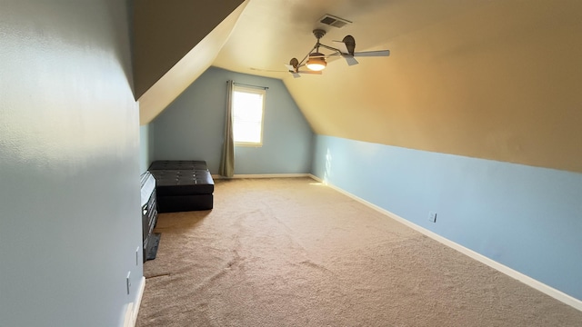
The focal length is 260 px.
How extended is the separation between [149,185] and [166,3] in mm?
2100

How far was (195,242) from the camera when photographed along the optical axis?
9.10 ft

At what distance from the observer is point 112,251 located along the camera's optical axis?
3.96 ft

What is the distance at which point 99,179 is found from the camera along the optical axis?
1.04 meters

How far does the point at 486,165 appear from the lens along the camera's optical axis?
288 centimetres

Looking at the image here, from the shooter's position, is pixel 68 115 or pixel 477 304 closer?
pixel 68 115

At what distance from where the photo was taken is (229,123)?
5.47m

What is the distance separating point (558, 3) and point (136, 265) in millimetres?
3131

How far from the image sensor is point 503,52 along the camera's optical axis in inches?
78.3

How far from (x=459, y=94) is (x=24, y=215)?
3.13 meters

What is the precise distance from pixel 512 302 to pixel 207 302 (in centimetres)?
249

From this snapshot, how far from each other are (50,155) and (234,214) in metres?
3.09

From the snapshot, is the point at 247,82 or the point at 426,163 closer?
the point at 426,163

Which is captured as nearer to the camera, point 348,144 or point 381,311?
point 381,311

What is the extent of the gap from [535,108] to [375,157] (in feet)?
8.02

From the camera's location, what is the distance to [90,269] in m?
0.94

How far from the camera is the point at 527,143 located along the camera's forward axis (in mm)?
2379

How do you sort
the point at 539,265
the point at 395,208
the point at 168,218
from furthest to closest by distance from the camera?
1. the point at 395,208
2. the point at 168,218
3. the point at 539,265

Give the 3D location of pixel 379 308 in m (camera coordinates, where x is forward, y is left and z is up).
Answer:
(1.96, -0.67, -1.10)

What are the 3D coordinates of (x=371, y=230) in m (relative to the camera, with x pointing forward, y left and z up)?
(3.47, -1.08, -0.90)

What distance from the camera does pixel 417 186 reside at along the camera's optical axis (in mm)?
3682

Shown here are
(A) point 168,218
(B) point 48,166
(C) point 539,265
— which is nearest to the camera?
(B) point 48,166

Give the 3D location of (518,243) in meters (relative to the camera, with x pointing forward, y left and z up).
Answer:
(2.56, -2.26, -0.80)
